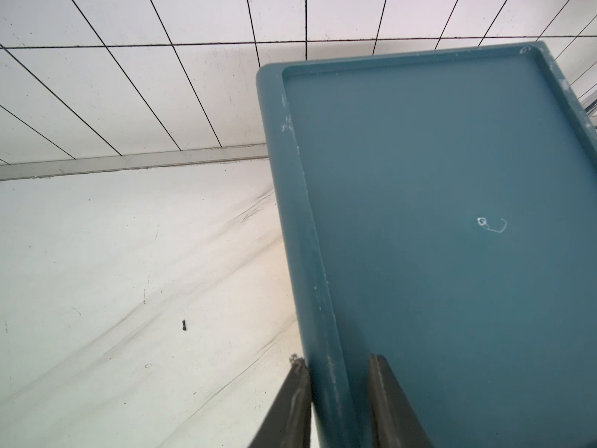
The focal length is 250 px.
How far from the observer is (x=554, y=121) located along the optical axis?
0.460 ft

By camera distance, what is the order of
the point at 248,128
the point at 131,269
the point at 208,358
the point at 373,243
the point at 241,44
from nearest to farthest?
1. the point at 373,243
2. the point at 241,44
3. the point at 208,358
4. the point at 131,269
5. the point at 248,128

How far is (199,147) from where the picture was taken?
1.297 ft

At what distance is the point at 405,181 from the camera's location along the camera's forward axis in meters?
0.125

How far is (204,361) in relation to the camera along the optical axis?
11.61 inches

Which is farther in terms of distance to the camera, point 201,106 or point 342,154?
point 201,106

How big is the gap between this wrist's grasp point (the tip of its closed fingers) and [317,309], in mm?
21

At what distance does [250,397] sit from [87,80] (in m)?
0.357

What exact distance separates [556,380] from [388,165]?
12.1 centimetres

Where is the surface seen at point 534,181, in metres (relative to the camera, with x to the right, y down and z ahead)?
(0.135, -0.023, 0.127)

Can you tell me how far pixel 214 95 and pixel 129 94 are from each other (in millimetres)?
89

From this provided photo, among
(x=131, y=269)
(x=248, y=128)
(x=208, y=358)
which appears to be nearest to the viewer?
(x=208, y=358)

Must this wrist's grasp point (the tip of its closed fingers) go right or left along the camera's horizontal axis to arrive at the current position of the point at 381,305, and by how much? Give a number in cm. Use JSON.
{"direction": "right", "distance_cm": 2.5}

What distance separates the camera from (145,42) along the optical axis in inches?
10.30

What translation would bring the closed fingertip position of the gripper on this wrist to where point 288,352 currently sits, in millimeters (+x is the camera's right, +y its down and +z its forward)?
(-23, 88, 199)

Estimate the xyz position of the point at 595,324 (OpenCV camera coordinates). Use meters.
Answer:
(0.146, 0.047, 0.105)

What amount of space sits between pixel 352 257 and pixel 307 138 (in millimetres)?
62

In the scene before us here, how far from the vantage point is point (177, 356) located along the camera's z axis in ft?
0.976

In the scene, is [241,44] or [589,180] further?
[241,44]

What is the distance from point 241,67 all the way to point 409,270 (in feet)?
0.920

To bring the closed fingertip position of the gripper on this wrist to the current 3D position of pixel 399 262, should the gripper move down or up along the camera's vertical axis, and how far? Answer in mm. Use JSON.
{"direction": "up", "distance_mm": 34}

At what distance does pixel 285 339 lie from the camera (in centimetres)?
29.8

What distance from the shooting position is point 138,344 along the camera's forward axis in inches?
11.89

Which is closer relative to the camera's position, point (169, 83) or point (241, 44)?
point (241, 44)

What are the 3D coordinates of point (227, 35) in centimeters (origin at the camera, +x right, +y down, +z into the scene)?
(-6.8, -17.5, 26.0)

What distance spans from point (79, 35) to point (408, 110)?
29.7cm

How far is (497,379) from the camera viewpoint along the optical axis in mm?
99
